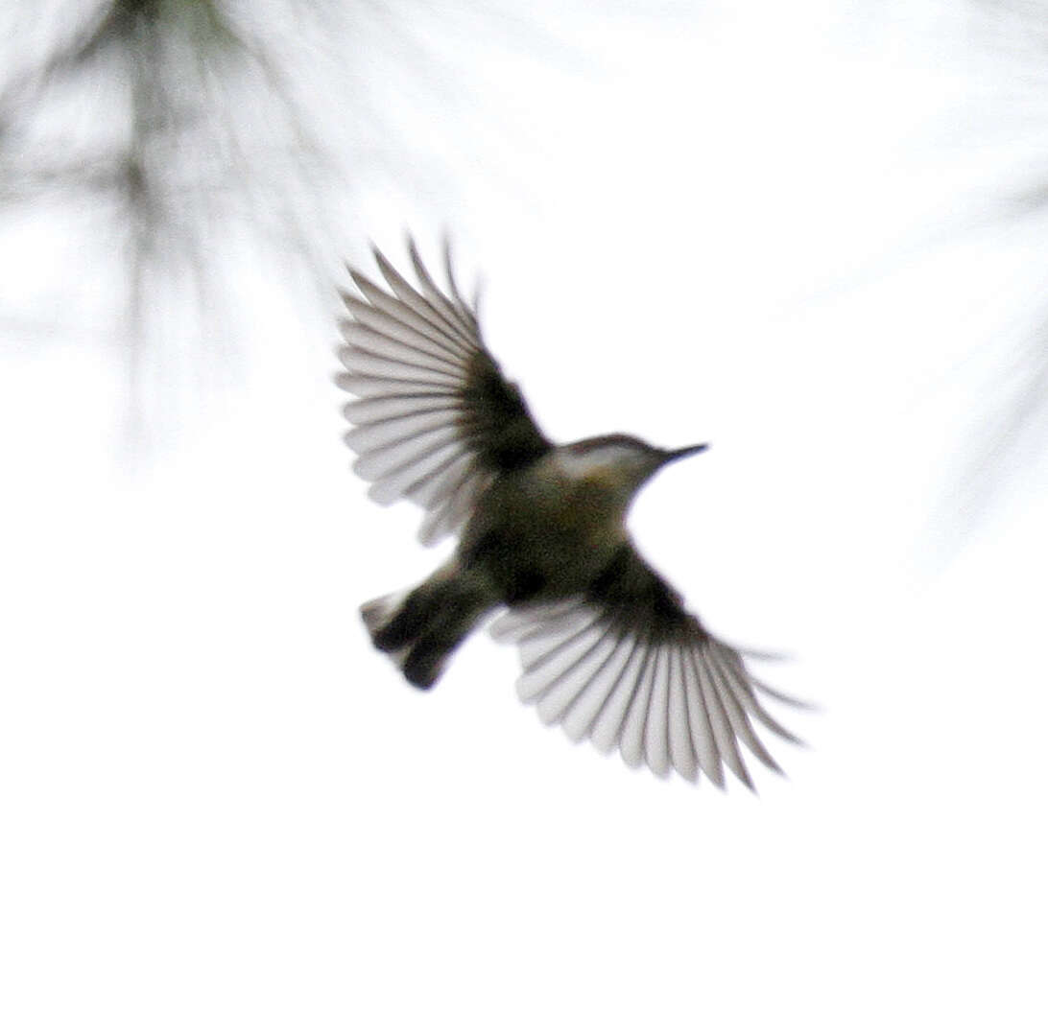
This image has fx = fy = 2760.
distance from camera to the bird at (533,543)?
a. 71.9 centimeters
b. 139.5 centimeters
a. 71.9 centimeters
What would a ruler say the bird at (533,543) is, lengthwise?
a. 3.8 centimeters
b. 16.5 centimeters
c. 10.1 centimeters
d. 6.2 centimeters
b. 16.5 centimeters
